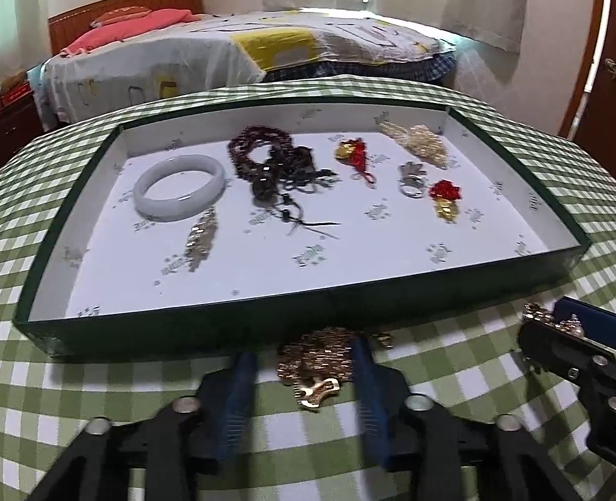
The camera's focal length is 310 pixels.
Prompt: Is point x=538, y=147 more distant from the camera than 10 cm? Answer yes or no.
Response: Yes.

